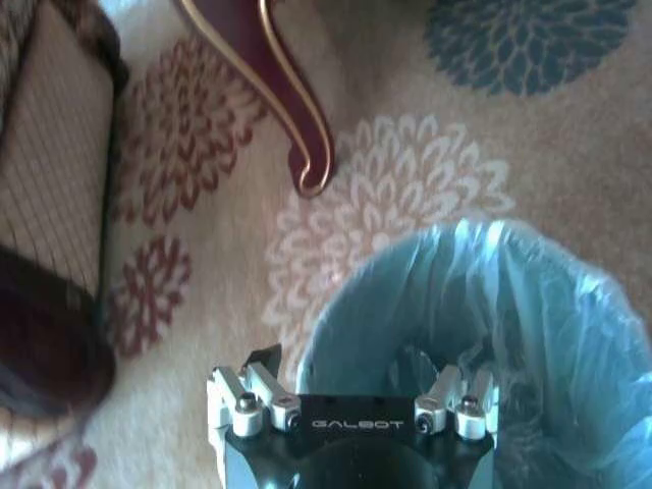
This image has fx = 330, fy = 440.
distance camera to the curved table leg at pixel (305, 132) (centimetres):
62.2
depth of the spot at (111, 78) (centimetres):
96.4
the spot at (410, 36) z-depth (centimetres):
72.0
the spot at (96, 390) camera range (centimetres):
61.6
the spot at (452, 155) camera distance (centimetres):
57.1
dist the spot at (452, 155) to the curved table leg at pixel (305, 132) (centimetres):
26.7
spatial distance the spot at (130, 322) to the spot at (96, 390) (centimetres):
10.7
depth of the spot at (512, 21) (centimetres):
64.2
